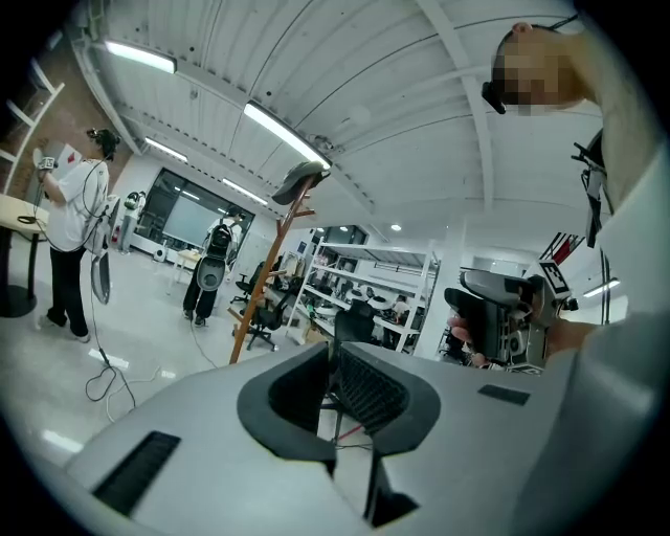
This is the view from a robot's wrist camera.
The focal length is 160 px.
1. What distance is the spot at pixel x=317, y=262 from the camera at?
~2.89 meters
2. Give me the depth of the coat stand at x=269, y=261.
~0.62 meters
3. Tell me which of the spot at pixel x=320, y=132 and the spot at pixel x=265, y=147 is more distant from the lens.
the spot at pixel x=265, y=147
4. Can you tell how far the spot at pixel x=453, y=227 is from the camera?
~1.80 meters
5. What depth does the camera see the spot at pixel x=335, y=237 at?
~6.35 meters
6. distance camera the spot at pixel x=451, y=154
~1.26 meters
